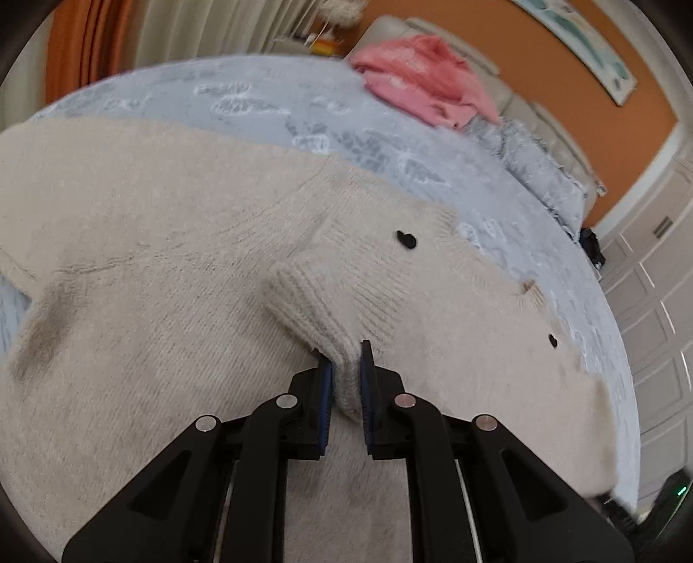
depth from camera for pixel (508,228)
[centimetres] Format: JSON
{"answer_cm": 39.6}

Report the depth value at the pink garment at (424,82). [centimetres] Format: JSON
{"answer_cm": 81.8}

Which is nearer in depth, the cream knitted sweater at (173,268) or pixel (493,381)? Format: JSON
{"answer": "cream knitted sweater at (173,268)"}

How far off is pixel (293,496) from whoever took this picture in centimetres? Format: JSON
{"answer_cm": 8.0}

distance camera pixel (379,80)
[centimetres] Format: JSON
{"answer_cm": 60.6}

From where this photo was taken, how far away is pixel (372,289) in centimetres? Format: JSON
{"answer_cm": 16.2}

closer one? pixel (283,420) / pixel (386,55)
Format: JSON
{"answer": "pixel (283,420)"}

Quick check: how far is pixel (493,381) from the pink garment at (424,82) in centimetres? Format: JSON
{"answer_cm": 111.4}

